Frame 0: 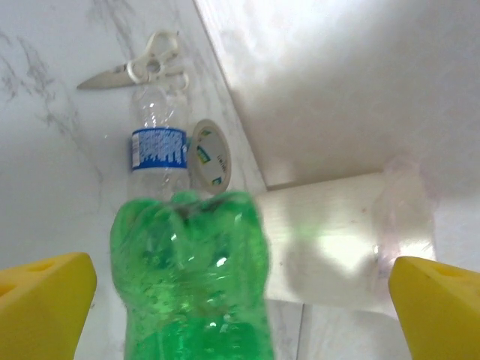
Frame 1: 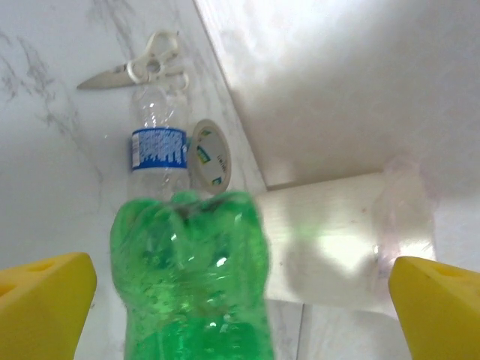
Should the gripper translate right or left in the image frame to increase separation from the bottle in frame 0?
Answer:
Right
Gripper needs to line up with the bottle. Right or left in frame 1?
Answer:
Left
